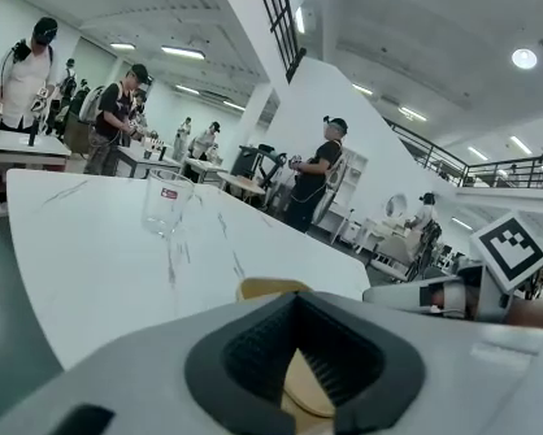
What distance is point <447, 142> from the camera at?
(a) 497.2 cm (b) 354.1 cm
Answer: (a) 497.2 cm
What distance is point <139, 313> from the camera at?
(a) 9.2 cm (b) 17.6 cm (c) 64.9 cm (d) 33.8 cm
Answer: (b) 17.6 cm
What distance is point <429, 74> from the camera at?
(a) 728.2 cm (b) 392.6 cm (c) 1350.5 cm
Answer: (b) 392.6 cm
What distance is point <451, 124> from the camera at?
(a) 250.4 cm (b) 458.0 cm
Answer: (b) 458.0 cm
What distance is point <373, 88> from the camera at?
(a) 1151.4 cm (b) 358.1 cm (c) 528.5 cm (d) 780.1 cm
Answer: (c) 528.5 cm
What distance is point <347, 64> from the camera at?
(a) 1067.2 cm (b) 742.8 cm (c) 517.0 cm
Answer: (c) 517.0 cm
